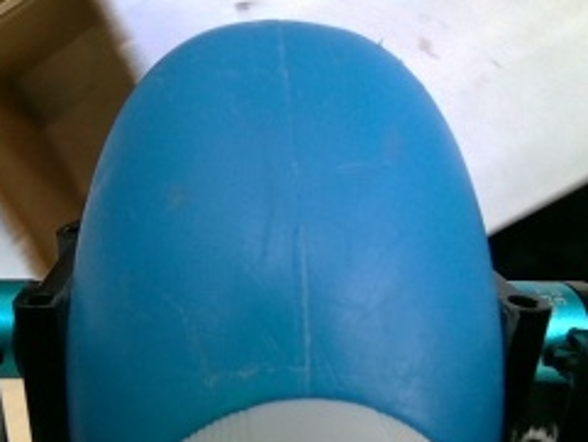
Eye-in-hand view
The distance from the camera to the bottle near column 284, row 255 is 7.2 centimetres.
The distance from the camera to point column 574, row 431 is 7.7 centimetres.
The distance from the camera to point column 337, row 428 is 6.2 centimetres.
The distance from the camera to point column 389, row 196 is 7.9 centimetres.
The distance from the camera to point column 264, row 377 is 6.6 centimetres.
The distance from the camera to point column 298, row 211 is 7.4 centimetres.
